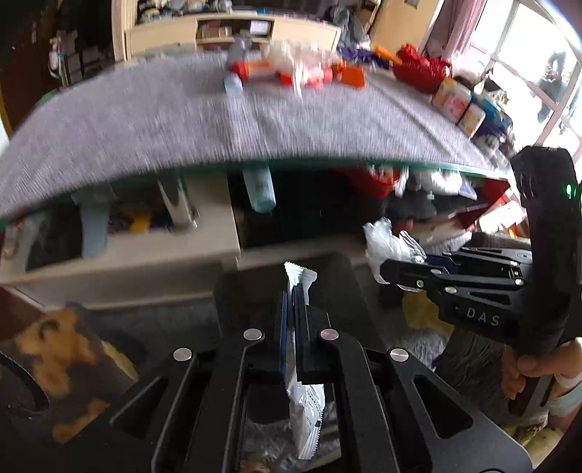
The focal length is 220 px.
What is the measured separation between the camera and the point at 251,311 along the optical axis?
24.9 cm

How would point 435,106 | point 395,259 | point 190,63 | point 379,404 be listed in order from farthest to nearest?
point 435,106
point 190,63
point 395,259
point 379,404

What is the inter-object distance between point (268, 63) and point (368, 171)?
0.26 metres

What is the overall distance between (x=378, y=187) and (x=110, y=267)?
0.47 meters

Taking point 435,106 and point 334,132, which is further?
point 435,106

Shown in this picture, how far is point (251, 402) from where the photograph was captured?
193 millimetres

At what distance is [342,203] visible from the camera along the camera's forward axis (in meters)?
0.40

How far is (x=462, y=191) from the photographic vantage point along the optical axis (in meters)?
0.48

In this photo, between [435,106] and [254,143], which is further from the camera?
[435,106]

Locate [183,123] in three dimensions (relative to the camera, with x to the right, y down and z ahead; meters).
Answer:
(-0.101, -0.103, 0.173)

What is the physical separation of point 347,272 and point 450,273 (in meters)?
0.17

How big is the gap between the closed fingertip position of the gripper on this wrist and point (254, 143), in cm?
12.0

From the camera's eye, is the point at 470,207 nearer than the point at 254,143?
No

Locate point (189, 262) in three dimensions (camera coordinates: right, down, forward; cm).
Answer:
(-14.2, 4.0, 28.8)

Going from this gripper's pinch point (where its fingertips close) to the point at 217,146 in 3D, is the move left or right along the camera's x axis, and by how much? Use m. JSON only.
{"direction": "left", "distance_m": 0.059}

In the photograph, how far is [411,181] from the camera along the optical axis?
17.82 inches

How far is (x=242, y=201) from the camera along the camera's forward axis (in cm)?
35.1

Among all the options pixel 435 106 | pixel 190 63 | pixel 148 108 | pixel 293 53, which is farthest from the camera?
pixel 435 106

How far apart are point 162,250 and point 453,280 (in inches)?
12.55

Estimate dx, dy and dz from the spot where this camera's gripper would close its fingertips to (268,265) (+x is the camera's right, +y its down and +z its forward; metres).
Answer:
(-0.029, 0.006, 0.155)

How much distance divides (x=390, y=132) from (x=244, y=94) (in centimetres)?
18.5

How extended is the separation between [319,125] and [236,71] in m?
0.15

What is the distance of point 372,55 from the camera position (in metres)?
1.29

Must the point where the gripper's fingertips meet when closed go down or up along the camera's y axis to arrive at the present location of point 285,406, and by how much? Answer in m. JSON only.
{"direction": "down", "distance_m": 0.158}

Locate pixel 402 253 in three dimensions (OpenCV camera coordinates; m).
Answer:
(0.087, 0.015, 0.160)

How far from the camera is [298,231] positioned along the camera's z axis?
346 mm

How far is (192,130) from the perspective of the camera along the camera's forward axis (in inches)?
6.63
